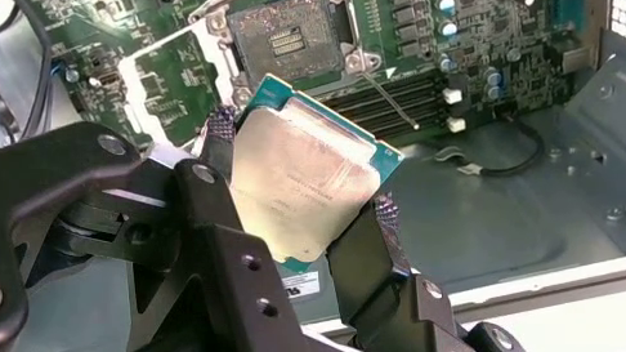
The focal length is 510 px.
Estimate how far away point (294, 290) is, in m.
0.269
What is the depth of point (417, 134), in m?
0.336
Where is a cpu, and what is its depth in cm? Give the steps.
Position in the image: (302, 183)
Opposite edges: (233, 142), (356, 216)
Span in pixels = √((356 - 233)² + (216 - 142)²) = 144 px
Physical span ≈ 4.2 cm
Depth = focal length × physical span / span in pixels = 510 × 4.2 / 144 = 14.9 cm
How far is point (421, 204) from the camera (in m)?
0.296
